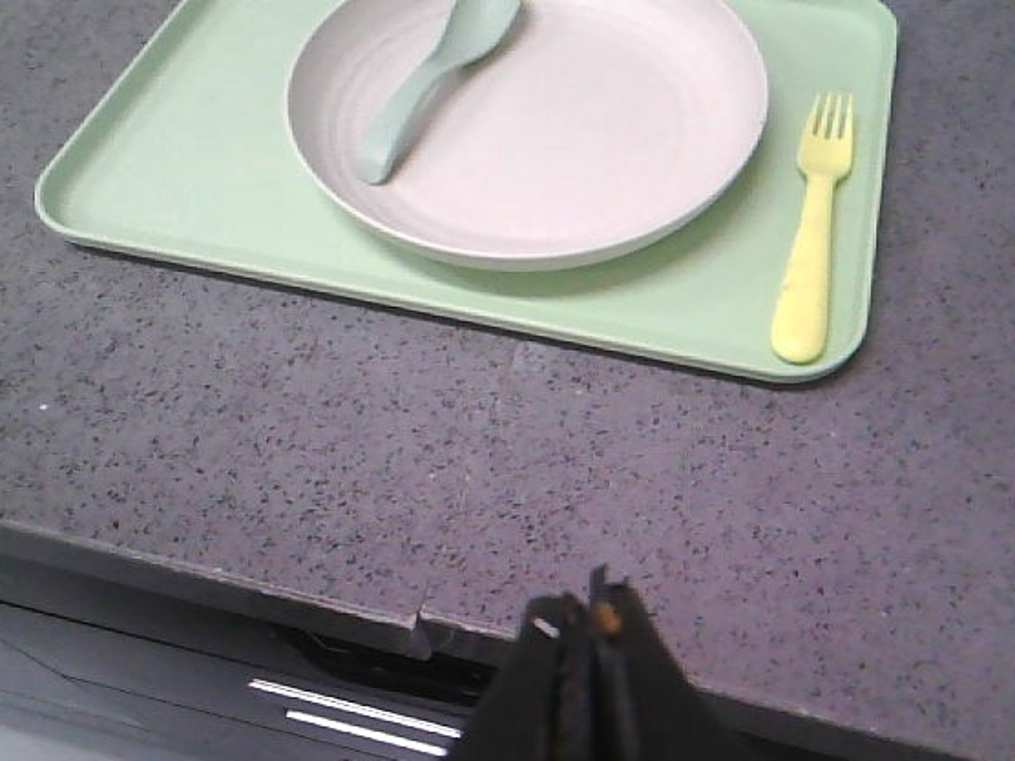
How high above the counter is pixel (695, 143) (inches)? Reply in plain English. Its height is 0.0 inches.
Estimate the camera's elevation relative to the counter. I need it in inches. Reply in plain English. The camera is at 11.9 inches.
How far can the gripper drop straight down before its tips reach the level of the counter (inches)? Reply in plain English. The drop is 7.4 inches.
